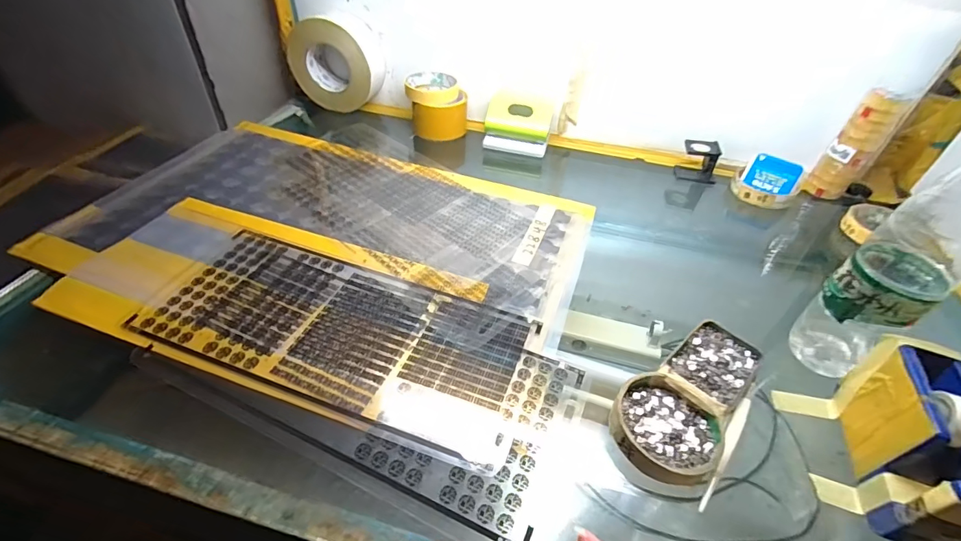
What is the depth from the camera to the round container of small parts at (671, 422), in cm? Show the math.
Opposite edges: (665, 373), (665, 483)
Physical size across the line of sight ≈ 8.6 cm
Size in the image = 483 − 373 = 110 px
Focal length ≈ 440 px
Distance from the camera = focal length × physical size / size in the image = 440 × 8.6 / 110 = 34.4 cm
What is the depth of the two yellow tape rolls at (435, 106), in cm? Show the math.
Opposite edges: (437, 71), (437, 141)
Physical size across the line of sight ≈ 11.2 cm
Size in the image = 141 − 71 = 70 px
Distance from the camera = focal length × physical size / size in the image = 440 × 11.2 / 70 = 70.4 cm
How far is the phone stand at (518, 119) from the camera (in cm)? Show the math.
Opposite edges: (485, 115), (550, 127)
Physical size across the line of sight ≈ 10.3 cm
Size in the image = √((550 − 485)² + (127 − 115)²) = 66 px
Distance from the camera = focal length × physical size / size in the image = 440 × 10.3 / 66 = 68.7 cm
